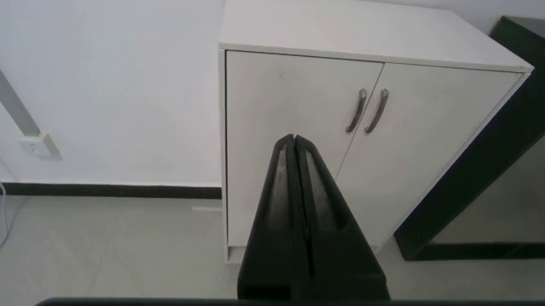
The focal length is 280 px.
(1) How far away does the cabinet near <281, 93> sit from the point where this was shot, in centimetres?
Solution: 43.6 cm
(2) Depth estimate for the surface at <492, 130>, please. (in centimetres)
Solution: 66.2 cm
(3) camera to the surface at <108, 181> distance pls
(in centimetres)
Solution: 98.0 cm
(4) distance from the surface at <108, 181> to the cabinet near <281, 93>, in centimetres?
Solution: 82.6 cm
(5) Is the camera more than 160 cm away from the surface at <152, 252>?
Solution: No
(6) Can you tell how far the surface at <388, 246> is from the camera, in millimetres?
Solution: 1021 mm
